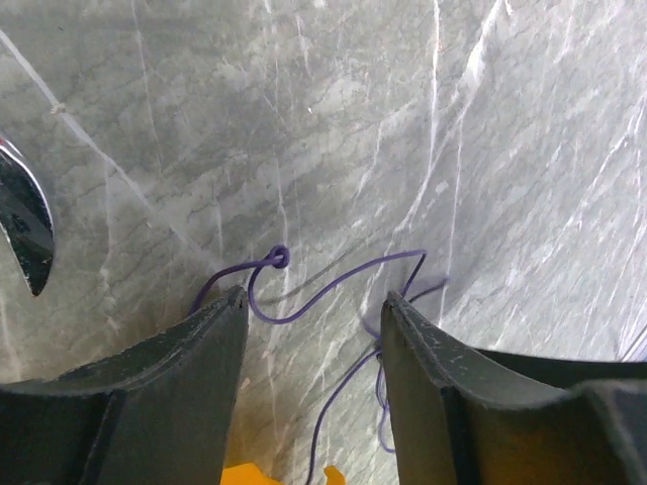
<question>In this image, is the spot at pixel (x=144, y=453) over 0.04 metres away from the camera? Yes or no?</question>
<answer>yes</answer>
<question>Which one is less deep in the scene, the spot at pixel (x=198, y=281) or the spot at pixel (x=593, y=35)? Answer in a sentence.</question>
<answer>Of the spot at pixel (x=593, y=35) and the spot at pixel (x=198, y=281), the one nearer the lens is the spot at pixel (x=198, y=281).</answer>
<question>Estimate how far from the lens the spot at pixel (x=558, y=213) is. Answer in a sentence.</question>
<answer>The depth of the spot at pixel (x=558, y=213) is 0.288 metres.</answer>
<question>How far away from the viewer does the spot at pixel (x=3, y=195) sit? Answer in a sentence.</question>
<answer>The scene depth at the spot at pixel (x=3, y=195) is 0.097 metres.</answer>
<question>From the camera, how far is the spot at pixel (x=629, y=192)? Answer in a sentence.</question>
<answer>The depth of the spot at pixel (x=629, y=192) is 0.359 metres.</answer>
